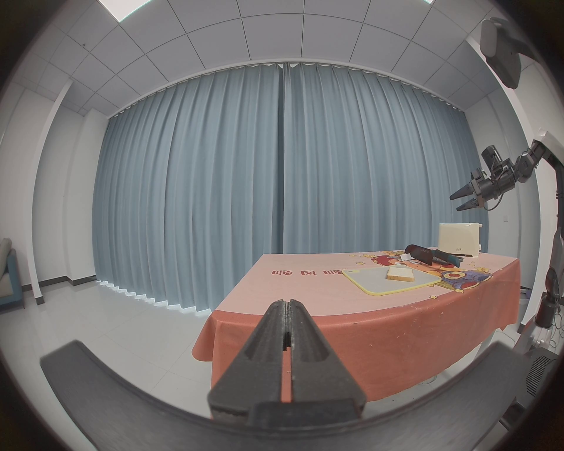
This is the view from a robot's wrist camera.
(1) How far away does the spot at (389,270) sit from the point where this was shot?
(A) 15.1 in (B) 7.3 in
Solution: (A)
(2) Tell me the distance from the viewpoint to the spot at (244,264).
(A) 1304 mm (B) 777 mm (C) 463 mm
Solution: (A)
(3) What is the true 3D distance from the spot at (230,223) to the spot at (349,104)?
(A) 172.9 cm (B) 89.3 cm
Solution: (A)
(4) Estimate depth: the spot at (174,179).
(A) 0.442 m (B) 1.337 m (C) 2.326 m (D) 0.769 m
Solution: (B)
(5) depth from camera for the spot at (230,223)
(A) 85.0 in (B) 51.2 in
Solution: (B)
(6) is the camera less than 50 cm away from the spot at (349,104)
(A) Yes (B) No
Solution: (B)
